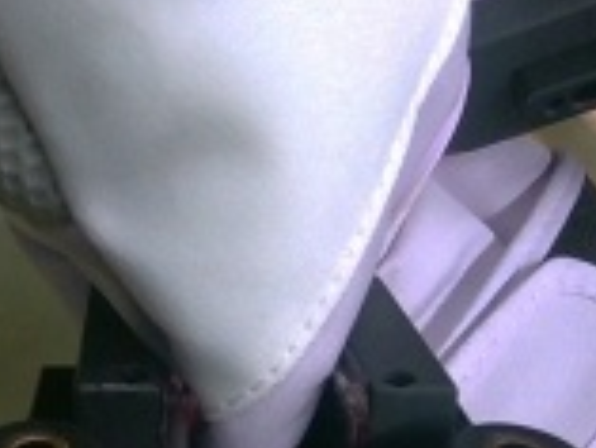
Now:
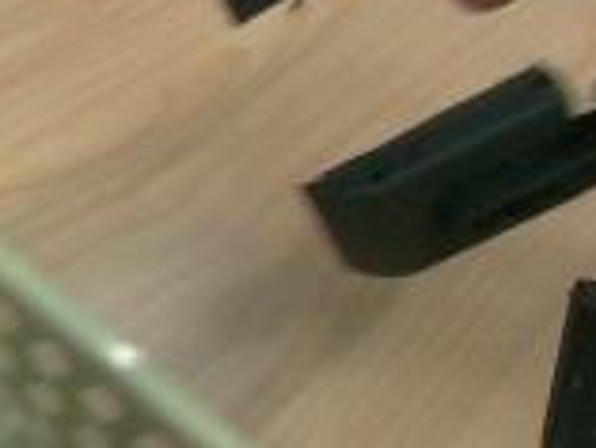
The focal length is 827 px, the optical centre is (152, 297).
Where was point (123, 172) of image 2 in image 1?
out of view
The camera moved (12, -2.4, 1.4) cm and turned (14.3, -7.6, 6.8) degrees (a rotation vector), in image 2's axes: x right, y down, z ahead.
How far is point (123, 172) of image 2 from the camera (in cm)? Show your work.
Match in image 1: out of view, so can't triangulate
Depth ≈ 30.5 cm
